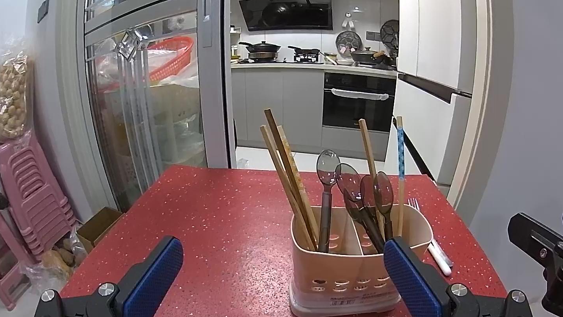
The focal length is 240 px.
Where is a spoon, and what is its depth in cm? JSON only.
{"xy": [349, 180], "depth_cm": 29.0}
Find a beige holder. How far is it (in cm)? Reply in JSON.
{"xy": [349, 279], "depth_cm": 23.3}
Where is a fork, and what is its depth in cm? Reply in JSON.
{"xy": [445, 263], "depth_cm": 31.6}
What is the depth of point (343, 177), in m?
0.293
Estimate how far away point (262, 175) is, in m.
0.631
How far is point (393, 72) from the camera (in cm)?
168.4
